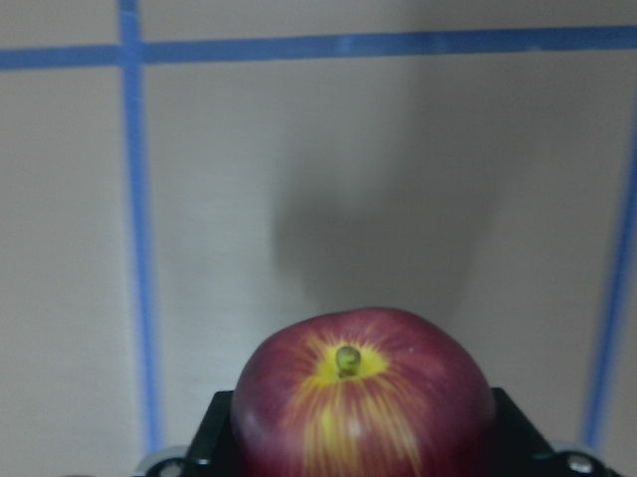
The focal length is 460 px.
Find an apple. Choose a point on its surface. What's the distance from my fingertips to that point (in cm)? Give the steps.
Where the fingertips would meet: pixel (357, 405), depth ≈ 16.0 cm
Apple: pixel (365, 392), depth ≈ 10.8 cm
Forward = object depth - fingertip depth = 10.8 - 16.0 = -5.2 cm
Right of the fingertips ≈ -0.2 cm
Down from the fingertips ≈ -2.2 cm
Straight-line distance = sqrt(forward^2 + right^2 + down^2) = sqrt((-5.2)^2 + (-0.2)^2 + (-2.2)^2) = 5.6 cm
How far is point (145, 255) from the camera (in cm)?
23.3
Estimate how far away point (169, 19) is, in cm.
20.7
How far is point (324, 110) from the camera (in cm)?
21.4
